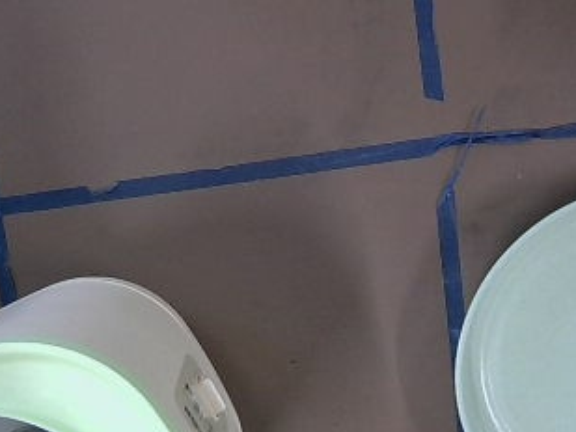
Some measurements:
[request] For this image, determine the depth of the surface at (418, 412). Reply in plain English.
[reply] By my estimate, the surface at (418, 412) is 19.0 in from the camera.
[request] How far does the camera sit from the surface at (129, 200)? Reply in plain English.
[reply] By my estimate, the surface at (129, 200) is 18.3 in from the camera.
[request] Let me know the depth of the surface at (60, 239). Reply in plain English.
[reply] From the viewpoint of this photo, the surface at (60, 239) is 18.5 in away.
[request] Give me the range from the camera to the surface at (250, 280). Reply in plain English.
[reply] In camera coordinates, the surface at (250, 280) has a depth of 18.6 in.
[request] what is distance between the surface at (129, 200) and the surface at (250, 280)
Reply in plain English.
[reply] distance from the surface at (129, 200) to the surface at (250, 280) is roughly 3.1 in
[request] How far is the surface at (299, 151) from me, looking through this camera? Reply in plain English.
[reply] The range from the camera to the surface at (299, 151) is 18.1 in.
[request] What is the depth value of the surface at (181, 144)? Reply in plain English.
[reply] The camera sees the surface at (181, 144) at a depth of 18.1 in.
